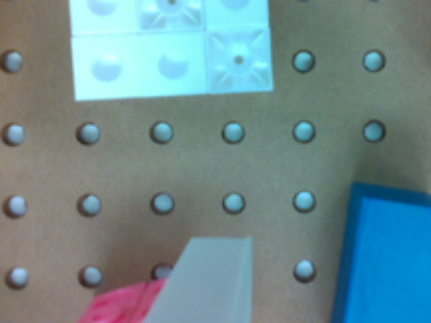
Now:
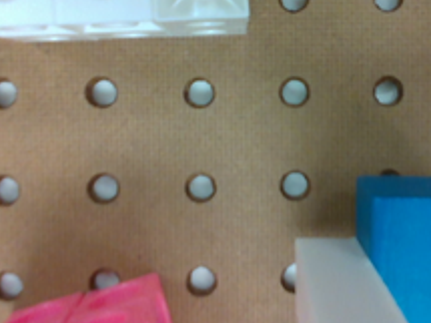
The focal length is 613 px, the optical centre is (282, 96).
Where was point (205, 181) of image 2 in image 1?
[237, 198]
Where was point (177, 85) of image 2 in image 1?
[216, 127]
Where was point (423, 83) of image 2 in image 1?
[401, 125]
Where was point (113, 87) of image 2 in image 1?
[169, 128]
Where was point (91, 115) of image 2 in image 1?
[153, 149]
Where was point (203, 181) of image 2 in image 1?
[235, 198]
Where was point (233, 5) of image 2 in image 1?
[261, 80]
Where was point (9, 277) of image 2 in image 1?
[91, 270]
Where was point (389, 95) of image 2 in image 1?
[375, 134]
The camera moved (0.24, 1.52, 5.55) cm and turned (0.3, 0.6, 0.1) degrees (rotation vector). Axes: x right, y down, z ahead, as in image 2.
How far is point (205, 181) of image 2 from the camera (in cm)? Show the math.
Same point in image 1: (237, 198)
Lens distortion: small
Without the rotation = (237, 198) rotated by (-0.3, -0.6, -0.1) degrees = (231, 201)
Disparity in x = 231 − 205 = 26 px
Pixels from centre = 231 − 282 = -51 px
Depth = (focal length × move right − pixels from centre × move ahead) / disparity = (613 × 0.24 − (-51) × 5.55) / 26 = (147.12 − (-283.05)) / 26 = 430.17 / 26 = 16.5 cm
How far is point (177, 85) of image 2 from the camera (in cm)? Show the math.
Same point in image 1: (216, 127)
Lens distortion: small
Without the rotation = (216, 127) rotated by (-0.3, -0.6, -0.1) degrees = (210, 130)
Disparity in y = 130 − 85 = 45 px
Pixels from centre = 130 − 96 = 34 px
Depth = (focal length × move down − pixels from centre × move ahead) / disparity = (613 × 1.52 − 34 × 5.55) / 45 = (931.76 − 188.7) / 45 = 743.06 / 45 = 16.5 cm
